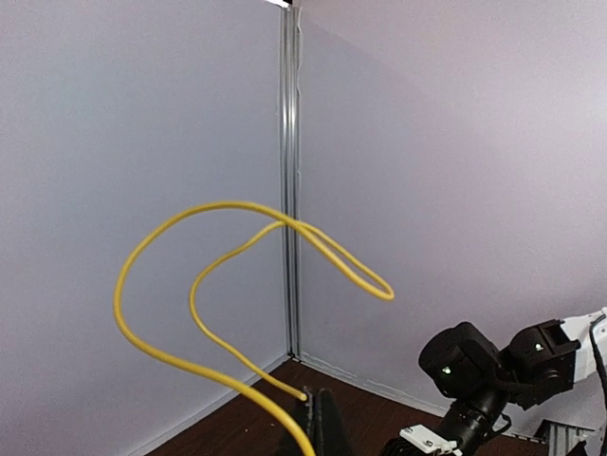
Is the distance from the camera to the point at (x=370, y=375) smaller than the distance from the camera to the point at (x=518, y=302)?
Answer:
No.
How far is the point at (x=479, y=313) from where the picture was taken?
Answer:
57.7 cm.
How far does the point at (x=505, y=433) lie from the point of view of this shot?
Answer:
51.8 cm.
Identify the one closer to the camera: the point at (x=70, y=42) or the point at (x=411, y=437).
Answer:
The point at (x=411, y=437).
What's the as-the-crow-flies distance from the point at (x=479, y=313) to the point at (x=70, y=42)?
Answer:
87.1 cm.
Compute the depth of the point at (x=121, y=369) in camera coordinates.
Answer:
48.2 cm.
